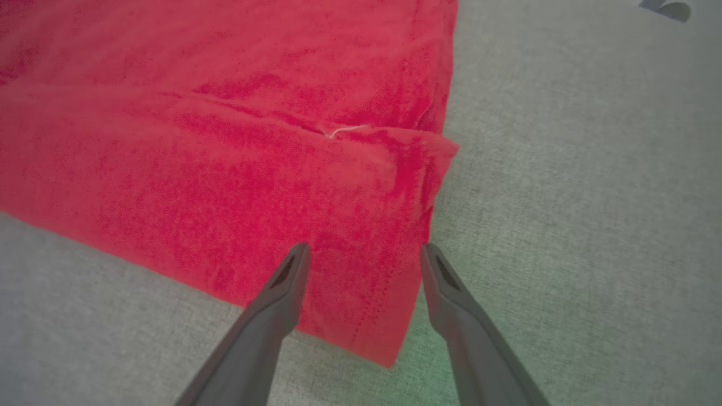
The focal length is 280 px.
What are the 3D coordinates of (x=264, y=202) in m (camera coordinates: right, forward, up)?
(-0.046, 0.131, 0.001)

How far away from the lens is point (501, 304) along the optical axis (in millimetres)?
125

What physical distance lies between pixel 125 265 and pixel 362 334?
11.6cm

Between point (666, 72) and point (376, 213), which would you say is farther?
point (666, 72)

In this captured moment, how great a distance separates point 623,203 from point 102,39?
1.009 feet

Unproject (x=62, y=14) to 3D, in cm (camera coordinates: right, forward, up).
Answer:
(-19.3, 16.5, 12.3)

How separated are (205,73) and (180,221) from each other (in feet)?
0.269

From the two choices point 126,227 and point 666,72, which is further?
point 666,72

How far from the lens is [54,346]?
0.399ft

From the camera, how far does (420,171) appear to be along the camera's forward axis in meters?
0.131

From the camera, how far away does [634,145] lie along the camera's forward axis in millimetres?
152

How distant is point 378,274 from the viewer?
122 mm

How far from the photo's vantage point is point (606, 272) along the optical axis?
0.131 metres

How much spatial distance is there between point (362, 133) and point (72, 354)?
17.0 centimetres

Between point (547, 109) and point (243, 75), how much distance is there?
17.1 cm

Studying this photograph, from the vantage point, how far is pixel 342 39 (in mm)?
159

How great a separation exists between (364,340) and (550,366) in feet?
0.269

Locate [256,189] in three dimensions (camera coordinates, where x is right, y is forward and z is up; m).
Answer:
(-0.050, 0.133, 0.007)

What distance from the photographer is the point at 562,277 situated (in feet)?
0.423

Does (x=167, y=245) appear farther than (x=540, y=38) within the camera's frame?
No

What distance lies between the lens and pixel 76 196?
0.439 feet
